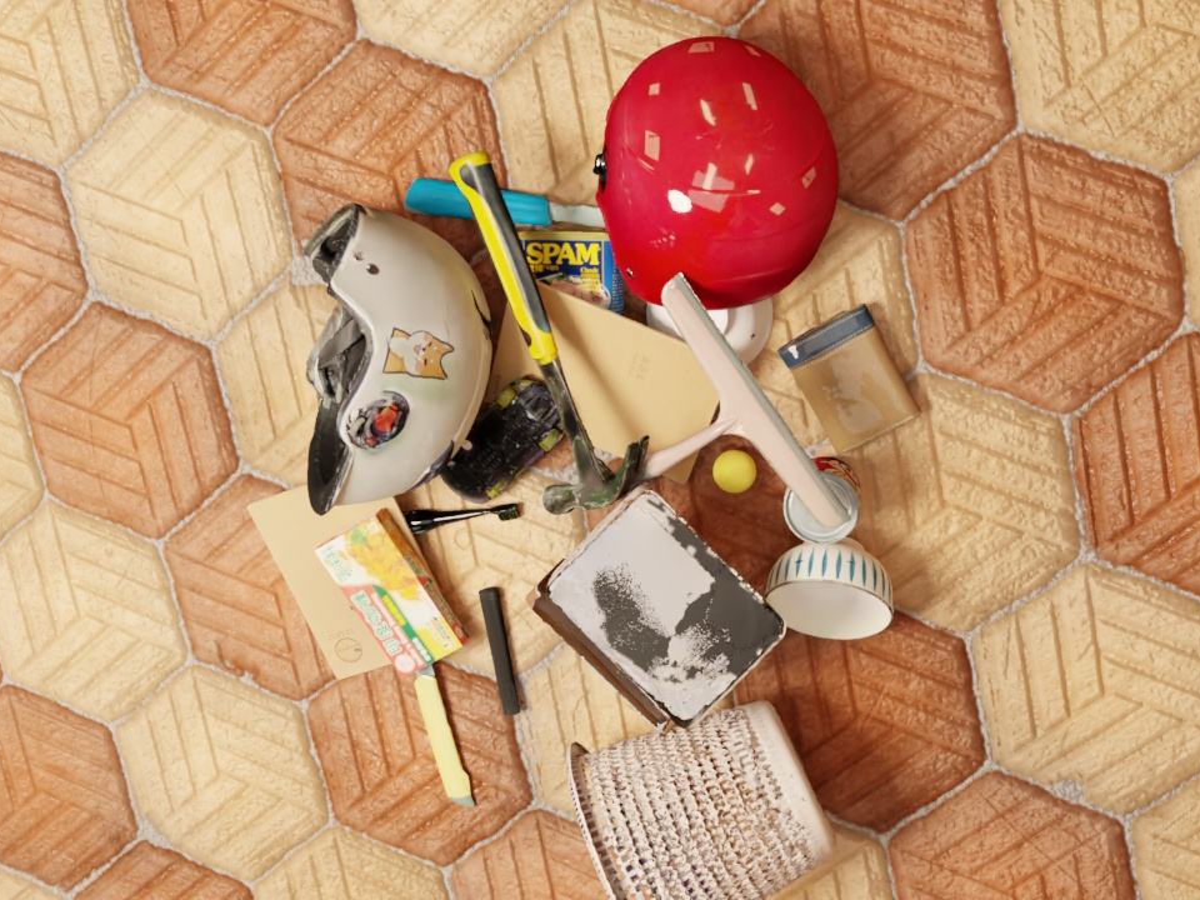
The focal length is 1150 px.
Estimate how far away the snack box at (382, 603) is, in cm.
112.4
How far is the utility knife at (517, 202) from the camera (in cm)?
107.1
